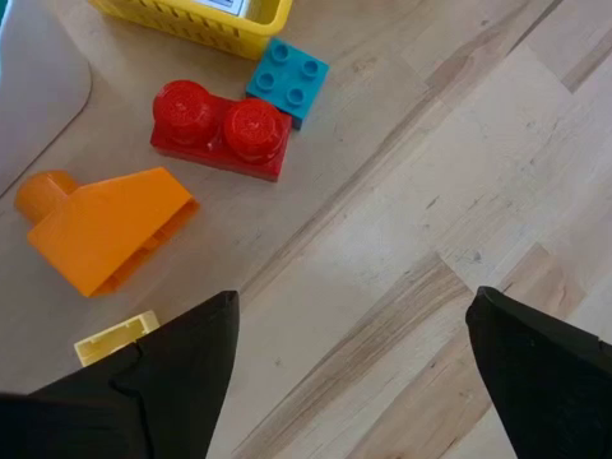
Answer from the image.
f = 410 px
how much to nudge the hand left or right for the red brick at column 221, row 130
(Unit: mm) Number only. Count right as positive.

-53

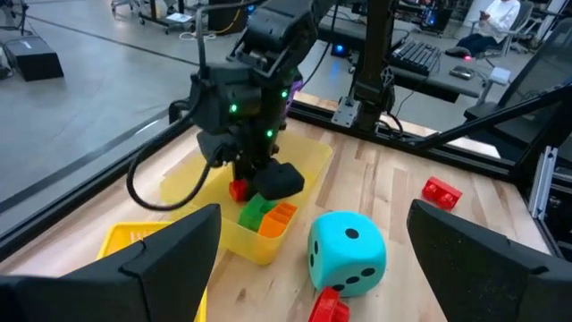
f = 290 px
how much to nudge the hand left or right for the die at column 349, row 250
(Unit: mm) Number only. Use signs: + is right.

58

